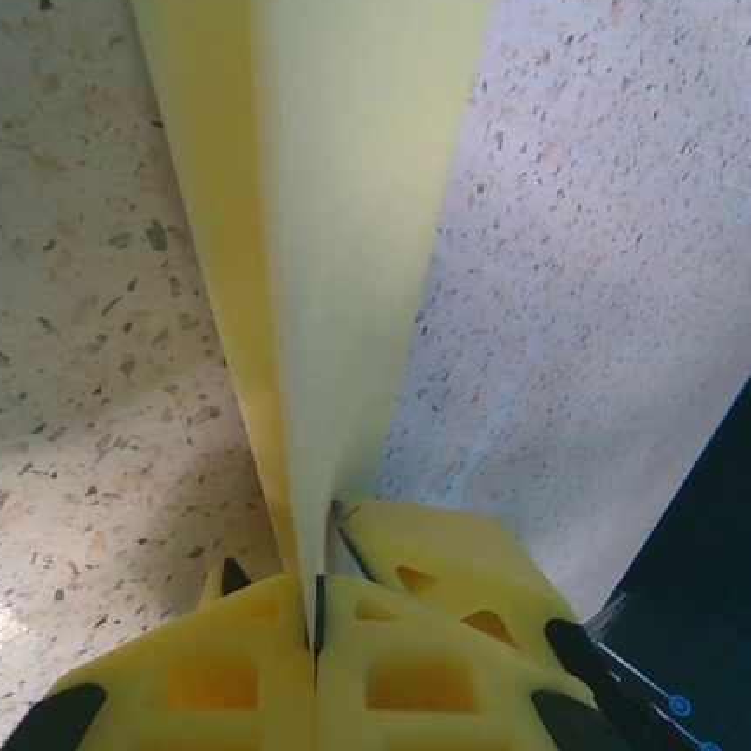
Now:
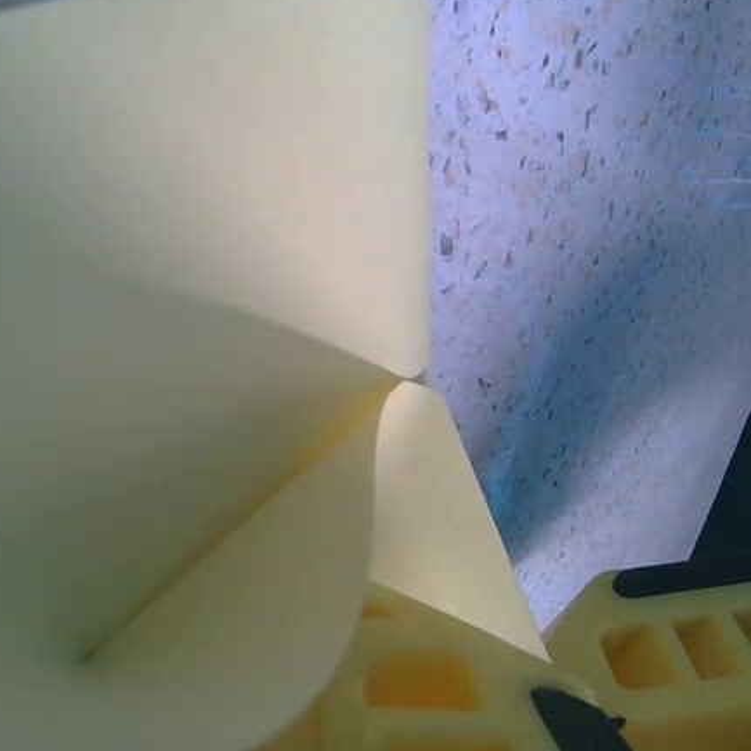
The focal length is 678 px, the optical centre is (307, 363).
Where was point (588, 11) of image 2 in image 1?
out of view
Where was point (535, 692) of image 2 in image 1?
on the gripper
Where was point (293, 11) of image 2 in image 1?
out of view
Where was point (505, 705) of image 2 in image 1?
on the gripper
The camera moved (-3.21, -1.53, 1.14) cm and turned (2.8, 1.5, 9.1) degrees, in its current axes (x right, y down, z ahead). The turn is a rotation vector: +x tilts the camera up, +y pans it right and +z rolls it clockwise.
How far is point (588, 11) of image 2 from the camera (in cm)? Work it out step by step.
Match in image 1: out of view, so can't triangulate
Depth ≈ 10.2 cm
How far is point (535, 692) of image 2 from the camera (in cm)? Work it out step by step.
Match in image 1: it moves with the camera, so can't triangulate
Depth ≈ 6.2 cm
